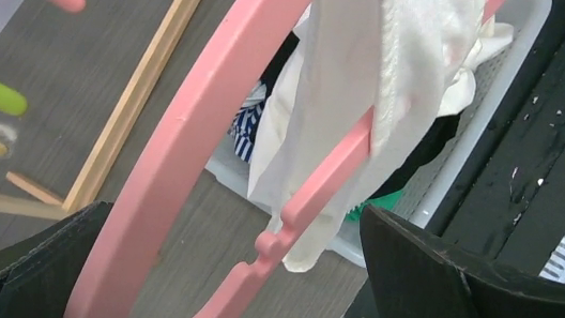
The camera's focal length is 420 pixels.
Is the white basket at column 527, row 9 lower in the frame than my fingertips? No
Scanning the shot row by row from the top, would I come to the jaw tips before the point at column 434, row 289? Yes
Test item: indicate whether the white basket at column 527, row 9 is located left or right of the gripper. Right
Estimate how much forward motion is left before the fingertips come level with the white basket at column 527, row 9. ~31cm
